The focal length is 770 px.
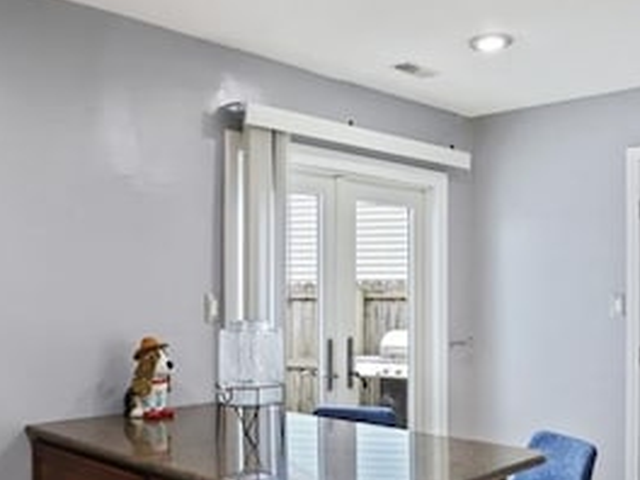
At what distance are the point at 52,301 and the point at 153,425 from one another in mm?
577

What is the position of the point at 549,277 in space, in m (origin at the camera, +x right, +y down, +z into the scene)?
(1.30, 0.22, 4.35)

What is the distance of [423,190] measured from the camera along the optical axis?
4566 millimetres

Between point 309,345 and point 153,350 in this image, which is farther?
point 309,345

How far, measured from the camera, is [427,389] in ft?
14.6

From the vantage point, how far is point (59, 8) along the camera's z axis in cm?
292

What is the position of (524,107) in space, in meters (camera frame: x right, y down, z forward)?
(1.18, -0.75, 4.52)

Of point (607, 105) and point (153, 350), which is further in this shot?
point (607, 105)

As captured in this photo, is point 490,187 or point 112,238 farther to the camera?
point 490,187

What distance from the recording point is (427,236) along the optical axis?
4.58m

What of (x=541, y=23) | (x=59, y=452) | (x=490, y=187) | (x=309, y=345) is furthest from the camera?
(x=490, y=187)

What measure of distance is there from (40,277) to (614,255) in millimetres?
2881

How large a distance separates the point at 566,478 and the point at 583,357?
5.94 ft

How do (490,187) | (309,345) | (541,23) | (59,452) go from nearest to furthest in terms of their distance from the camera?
(59,452), (541,23), (309,345), (490,187)

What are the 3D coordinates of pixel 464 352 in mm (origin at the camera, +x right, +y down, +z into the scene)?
(872, 685, 4593)

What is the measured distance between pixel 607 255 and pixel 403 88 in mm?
1402

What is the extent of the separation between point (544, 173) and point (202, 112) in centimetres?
209

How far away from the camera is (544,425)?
432cm

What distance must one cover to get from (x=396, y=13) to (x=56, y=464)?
6.72 ft

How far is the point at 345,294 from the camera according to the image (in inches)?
163

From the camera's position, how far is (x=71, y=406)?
9.24 feet

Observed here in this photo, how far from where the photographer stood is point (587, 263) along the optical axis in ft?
13.8

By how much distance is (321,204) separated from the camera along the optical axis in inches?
159
